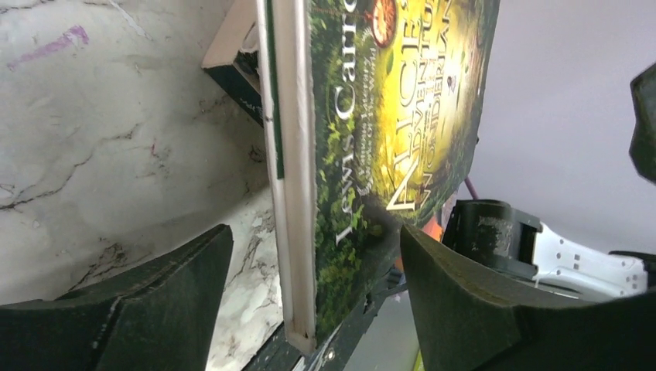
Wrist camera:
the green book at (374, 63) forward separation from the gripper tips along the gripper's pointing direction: 1.6 cm.
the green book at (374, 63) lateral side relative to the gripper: Right.
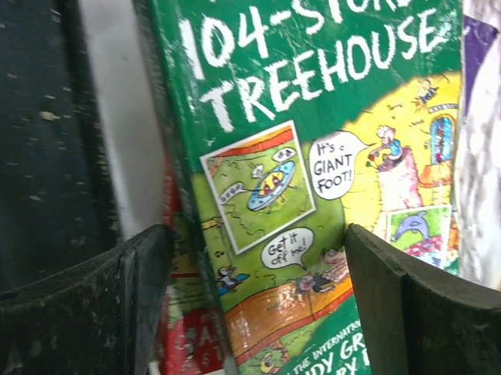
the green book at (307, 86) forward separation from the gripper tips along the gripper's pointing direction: 2.6 cm.
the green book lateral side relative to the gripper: Right.
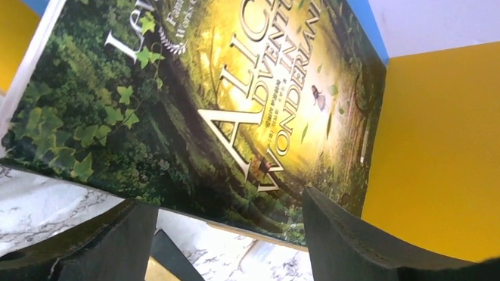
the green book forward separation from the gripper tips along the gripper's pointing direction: 0.9 cm.
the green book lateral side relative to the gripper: Left.
